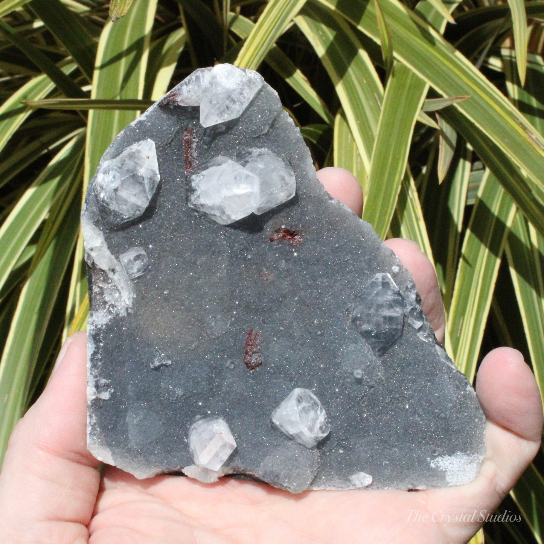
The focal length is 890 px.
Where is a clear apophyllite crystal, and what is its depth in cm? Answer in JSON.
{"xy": [128, 182], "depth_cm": 25.0}
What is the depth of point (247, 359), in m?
0.262
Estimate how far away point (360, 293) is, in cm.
25.9
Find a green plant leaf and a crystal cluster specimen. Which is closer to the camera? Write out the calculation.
Green plant leaf: pixel (479, 272), depth: about 32.9 cm
Crystal cluster specimen: pixel (254, 313), depth: about 26.1 cm
Compare the depths: 26.1 < 32.9
Closer to the camera: crystal cluster specimen
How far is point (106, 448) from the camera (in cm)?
26.0
